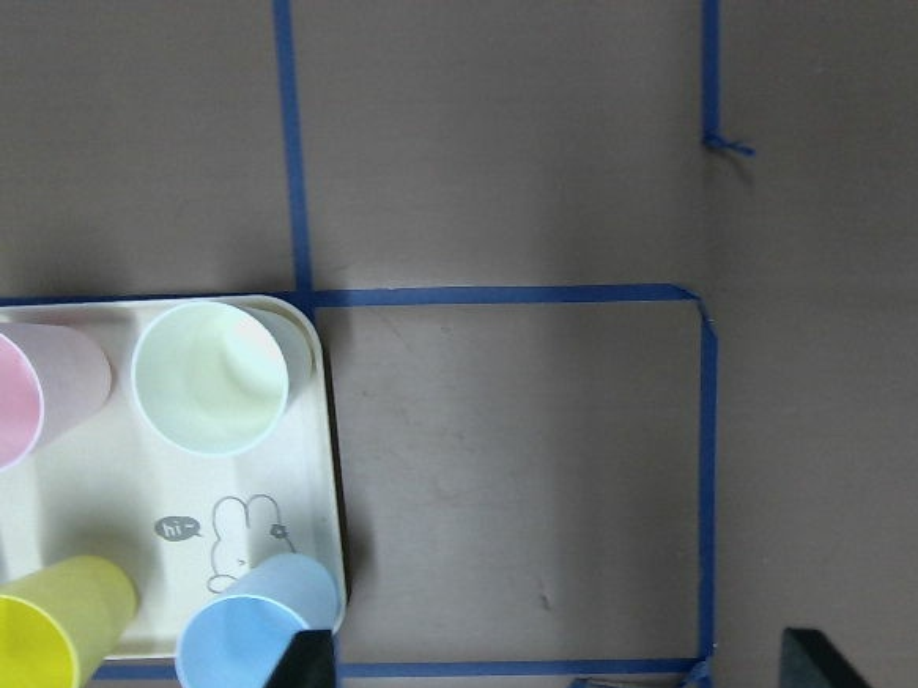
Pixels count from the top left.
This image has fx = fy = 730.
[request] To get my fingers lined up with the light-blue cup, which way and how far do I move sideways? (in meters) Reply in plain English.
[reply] The lateral shift required before the jaws line up with the light-blue cup is 0.175 m left.
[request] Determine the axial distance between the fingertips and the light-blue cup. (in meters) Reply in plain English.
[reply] To be level with the light-blue cup, the gripper must still advance 0.247 m.
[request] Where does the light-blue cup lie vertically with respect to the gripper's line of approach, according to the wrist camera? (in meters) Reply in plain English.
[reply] For the arm to point straight at the light-blue cup, its up/down shift in the gripper's own frame is 0.126 m down.
